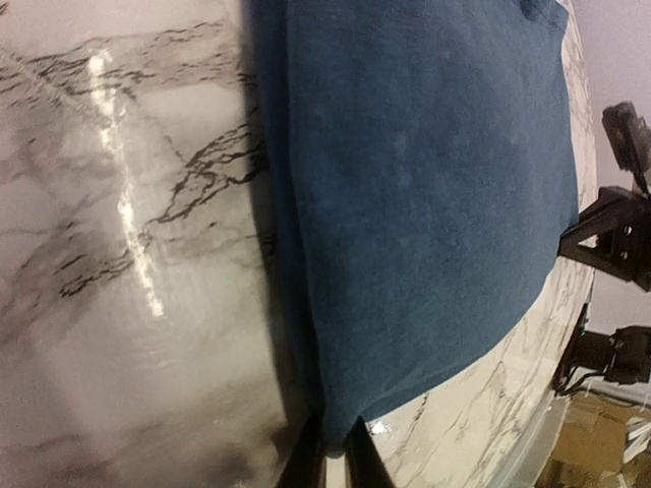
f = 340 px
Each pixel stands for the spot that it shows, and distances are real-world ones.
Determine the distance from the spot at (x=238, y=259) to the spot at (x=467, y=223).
~8.1 cm

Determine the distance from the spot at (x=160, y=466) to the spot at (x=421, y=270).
~9.0 cm

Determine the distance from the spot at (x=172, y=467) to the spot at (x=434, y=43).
~13.9 cm

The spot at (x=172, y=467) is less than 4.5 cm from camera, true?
nope

